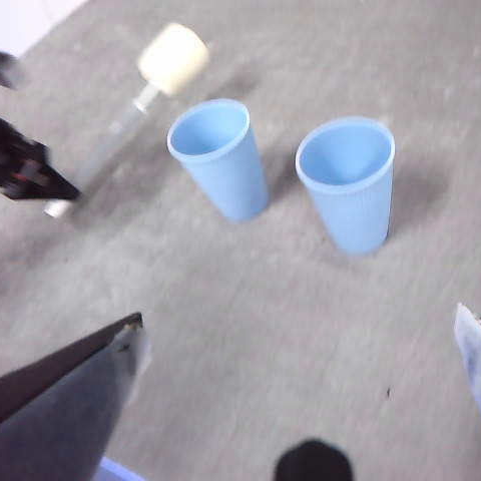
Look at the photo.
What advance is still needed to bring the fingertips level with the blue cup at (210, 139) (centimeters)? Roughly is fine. 36 cm.
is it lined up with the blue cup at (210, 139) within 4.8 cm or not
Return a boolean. False
